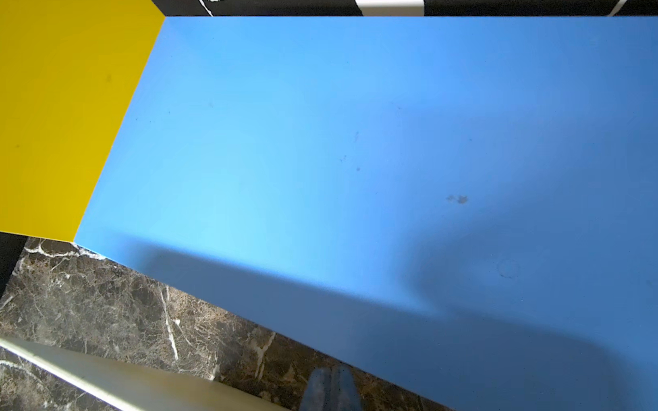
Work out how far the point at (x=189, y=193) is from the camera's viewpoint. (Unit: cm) It's about 19.8cm away.
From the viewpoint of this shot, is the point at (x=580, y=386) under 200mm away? yep
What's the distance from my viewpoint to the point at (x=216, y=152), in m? 0.201m from the camera.
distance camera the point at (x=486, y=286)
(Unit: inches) Depth: 5.2in.
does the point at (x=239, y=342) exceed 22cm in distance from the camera yep
